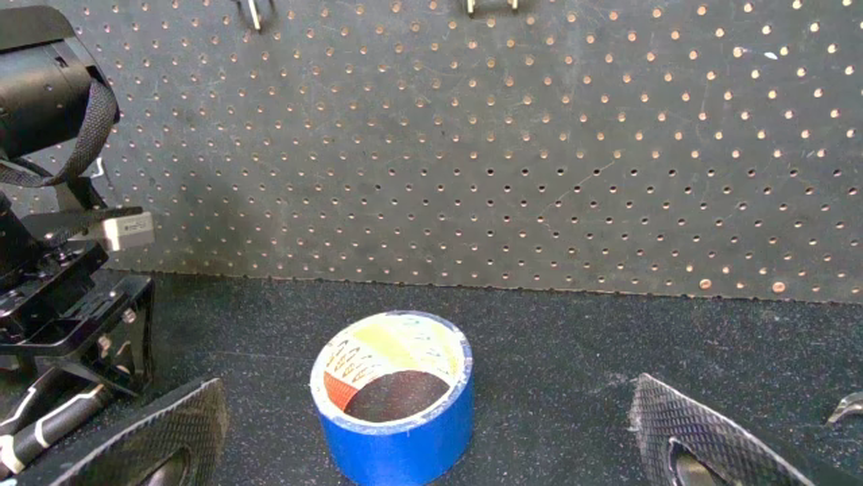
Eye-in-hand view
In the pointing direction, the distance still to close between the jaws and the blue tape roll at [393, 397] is 134 mm.
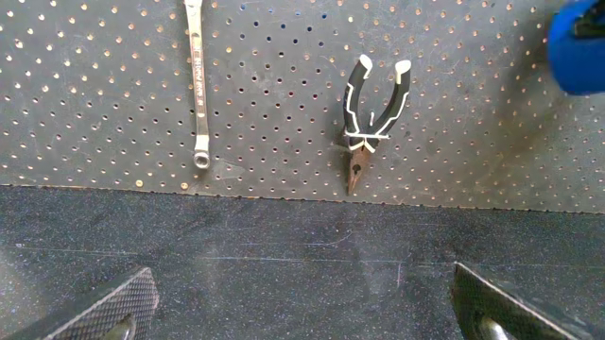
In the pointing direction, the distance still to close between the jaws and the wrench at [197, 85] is 235 mm.
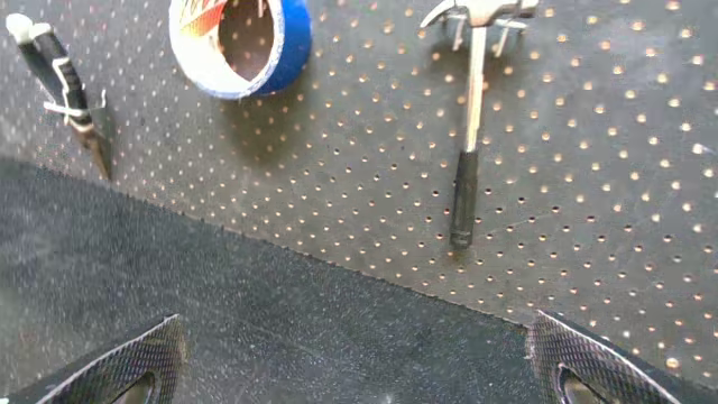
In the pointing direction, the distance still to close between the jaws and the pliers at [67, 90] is 266 mm.
